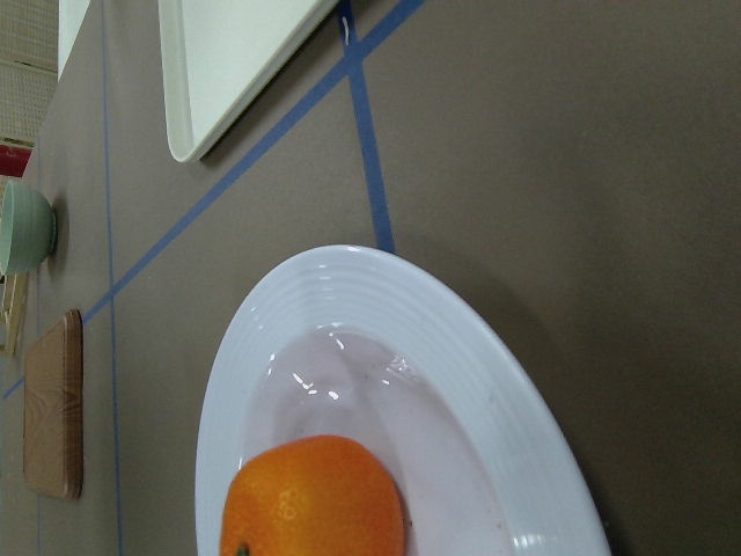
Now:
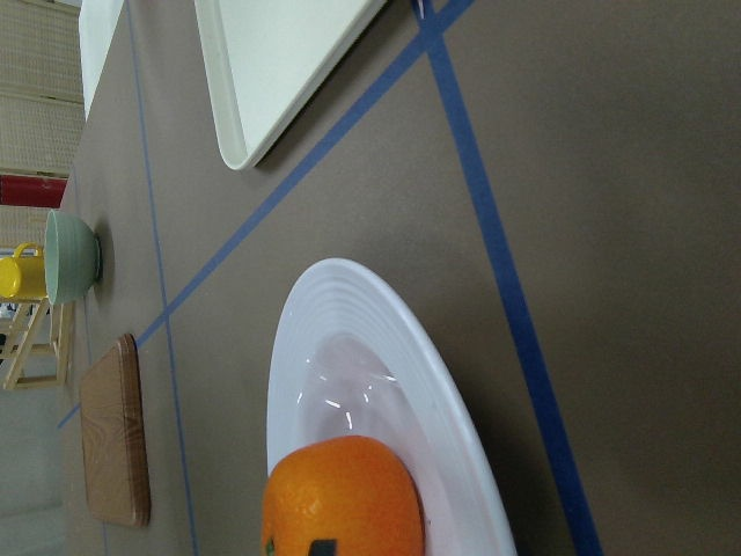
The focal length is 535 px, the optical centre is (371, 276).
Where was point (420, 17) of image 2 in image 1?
[346, 43]
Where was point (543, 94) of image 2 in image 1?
[432, 128]
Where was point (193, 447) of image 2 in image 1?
[126, 424]
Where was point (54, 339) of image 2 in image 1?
[6, 310]
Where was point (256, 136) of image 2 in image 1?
[201, 131]
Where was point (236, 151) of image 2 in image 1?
[184, 143]
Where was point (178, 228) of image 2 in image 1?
[129, 211]
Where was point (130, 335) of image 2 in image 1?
[77, 310]
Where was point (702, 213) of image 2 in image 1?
[535, 246]
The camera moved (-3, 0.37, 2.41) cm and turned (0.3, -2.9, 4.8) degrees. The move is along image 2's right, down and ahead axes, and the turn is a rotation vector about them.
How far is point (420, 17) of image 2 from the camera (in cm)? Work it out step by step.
Match in image 1: (346, 43)
Lens distortion: small
Without the rotation = (346, 43) rotated by (-0.3, 2.9, -4.8) degrees = (354, 49)
Parallax in x = 354 - 420 = -66 px
Pixels from centre = 354 - 371 = -17 px
Depth = (focal length * move right - pixels from centre * move ahead) / parallax = (535 * (-3) - (-17) * 2.41) / (-66) = (-1605 - (-40.97)) / (-66) = -1564.03 / (-66) = 23.7 cm
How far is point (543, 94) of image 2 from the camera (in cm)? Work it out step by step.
Match in image 1: (432, 128)
Lens distortion: small
Without the rotation = (432, 128) rotated by (-0.3, 2.9, -4.8) degrees = (447, 124)
Parallax in x = 447 - 543 = -96 px
Pixels from centre = 447 - 371 = 76 px
Depth = (focal length * move right - pixels from centre * move ahead) / parallax = (535 * (-3) - 76 * 2.41) / (-96) = (-1605 - 183.16) / (-96) = -1788.16 / (-96) = 18.6 cm
